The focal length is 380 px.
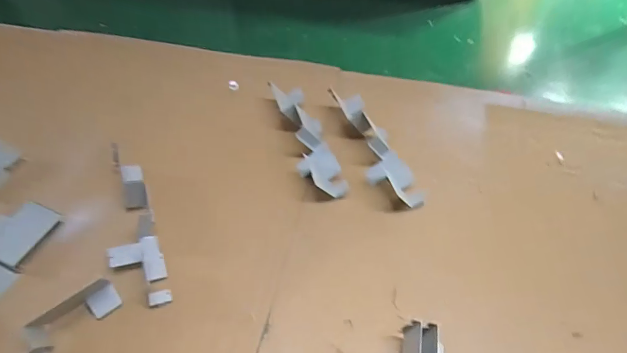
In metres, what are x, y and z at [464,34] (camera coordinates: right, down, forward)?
(1.016, -0.957, 2.533)

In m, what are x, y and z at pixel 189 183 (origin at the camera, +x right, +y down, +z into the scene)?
(-0.260, 0.015, 0.790)

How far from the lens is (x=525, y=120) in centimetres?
91.3

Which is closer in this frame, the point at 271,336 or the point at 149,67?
the point at 271,336

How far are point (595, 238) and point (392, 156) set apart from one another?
43.2 centimetres

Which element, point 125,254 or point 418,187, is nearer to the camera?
point 125,254

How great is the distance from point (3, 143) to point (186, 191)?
15.23 inches

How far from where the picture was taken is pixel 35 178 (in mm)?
795

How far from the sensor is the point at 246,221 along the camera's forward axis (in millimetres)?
770

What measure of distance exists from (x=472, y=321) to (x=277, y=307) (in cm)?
32.1

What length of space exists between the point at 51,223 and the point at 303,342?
51.1 centimetres

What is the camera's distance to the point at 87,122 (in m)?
0.886

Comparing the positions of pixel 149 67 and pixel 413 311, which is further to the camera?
pixel 149 67

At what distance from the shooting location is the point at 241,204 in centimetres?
79.2

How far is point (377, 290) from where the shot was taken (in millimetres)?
648

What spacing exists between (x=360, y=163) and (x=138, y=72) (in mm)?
651

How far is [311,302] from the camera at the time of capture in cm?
63.4

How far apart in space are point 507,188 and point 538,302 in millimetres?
240

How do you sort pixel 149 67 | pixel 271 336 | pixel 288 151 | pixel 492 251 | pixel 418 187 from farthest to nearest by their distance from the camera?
pixel 149 67 → pixel 288 151 → pixel 418 187 → pixel 492 251 → pixel 271 336

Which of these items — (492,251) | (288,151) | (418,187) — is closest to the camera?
(492,251)

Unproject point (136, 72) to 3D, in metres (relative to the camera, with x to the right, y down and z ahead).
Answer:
(-0.471, -0.278, 1.000)

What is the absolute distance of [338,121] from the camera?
0.877 metres

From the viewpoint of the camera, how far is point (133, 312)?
624mm
